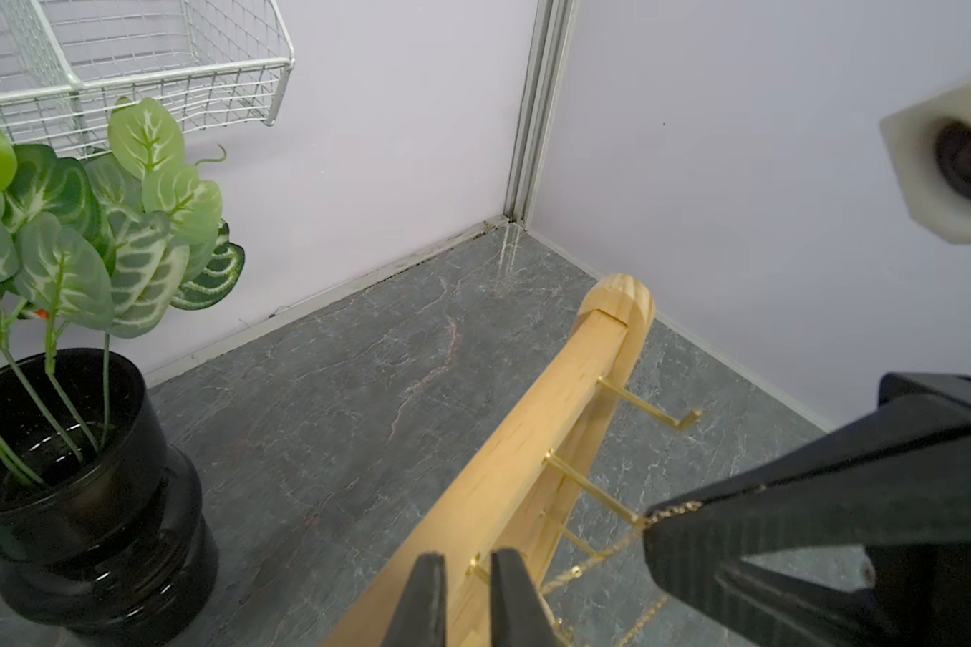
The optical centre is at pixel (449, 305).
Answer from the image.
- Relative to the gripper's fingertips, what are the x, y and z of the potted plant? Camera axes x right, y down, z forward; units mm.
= (-200, -81, 119)
